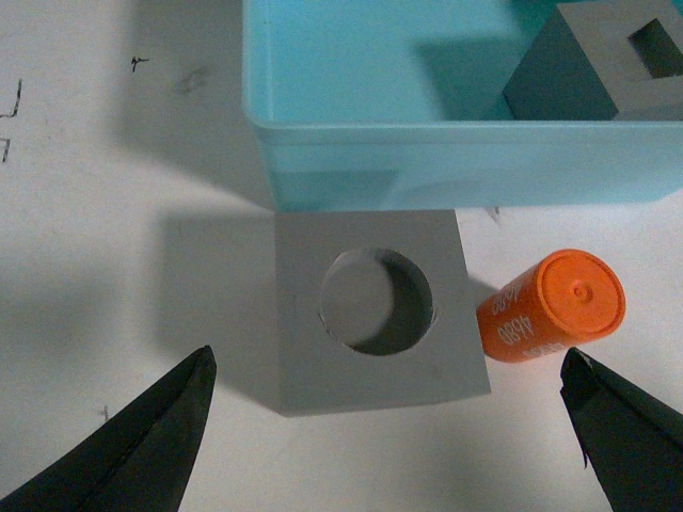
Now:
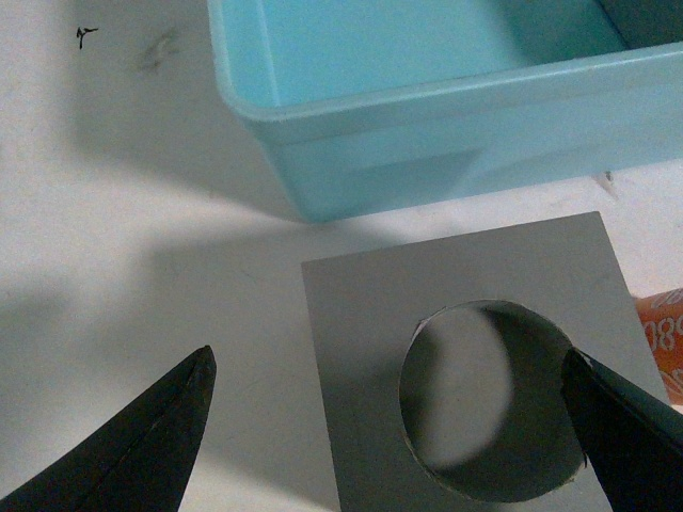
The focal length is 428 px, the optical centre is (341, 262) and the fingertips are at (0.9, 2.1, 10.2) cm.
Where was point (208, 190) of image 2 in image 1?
[213, 181]
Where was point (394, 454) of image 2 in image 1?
[313, 321]
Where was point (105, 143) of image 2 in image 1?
[140, 139]
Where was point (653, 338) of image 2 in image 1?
[497, 305]
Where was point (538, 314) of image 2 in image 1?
[408, 259]
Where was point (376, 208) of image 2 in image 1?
[329, 206]
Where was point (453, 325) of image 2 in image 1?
[361, 265]
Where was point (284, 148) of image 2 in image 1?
[274, 148]
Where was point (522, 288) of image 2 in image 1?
[402, 244]
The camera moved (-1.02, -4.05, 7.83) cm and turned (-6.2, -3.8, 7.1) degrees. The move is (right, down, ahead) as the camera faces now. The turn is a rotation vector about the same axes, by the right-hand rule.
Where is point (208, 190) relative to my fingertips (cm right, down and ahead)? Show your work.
Match in image 1: (213, 181)
Lens distortion: small
With the camera's turn undone = (213, 181) rotated by (6.2, 3.8, -7.1) degrees = (229, 149)
Parallax in y = 149 - 190 = -41 px
Pixels from centre = 149 - 262 = -113 px
Depth = (focal length · move down - pixels from centre · move ahead) / parallax = (428 · (-4.05) - (-113) · 7.83) / (-41) = (-1733.4 - (-884.79)) / (-41) = -848.61 / (-41) = 20.7 cm
Right of the camera = (x - centre x) · depth / focal length = (208 - 341) · 20.7 / 428 = -6.4 cm
Down from the camera = (y - centre y) · depth / focal length = (190 - 262) · 20.7 / 428 = -3.5 cm
From the fingertips = (right, down, depth) - fingertips = (-6.4, -3.5, 20.7) - (0.9, 2.1, 10.2) = (-7.3, -5.6, 10.5) cm
Between the fingers? no
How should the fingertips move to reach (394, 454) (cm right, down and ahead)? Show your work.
Match in image 1: (313, 321)
Lens distortion: small
With the camera's turn undone = (313, 321) rotated by (6.2, 3.8, -7.1) degrees = (346, 276)
Parallax in y = 276 - 454 = -178 px
Pixels from centre = 276 - 262 = 14 px
Depth = (focal length · move down - pixels from centre · move ahead) / parallax = (428 · (-4.05) - 14 · 7.83) / (-178) = (-1733.4 - 109.62) / (-178) = -1843.02 / (-178) = 10.4 cm
Right of the camera = (x - centre x) · depth / focal length = (394 - 341) · 10.4 / 428 = 1.3 cm
Down from the camera = (y - centre y) · depth / focal length = (454 - 262) · 10.4 / 428 = 4.7 cm
From the fingertips = (right, down, depth) - fingertips = (1.3, 4.7, 10.4) - (0.9, 2.1, 10.2) = (0.4, 2.6, 0.2) cm
Between the fingers? no
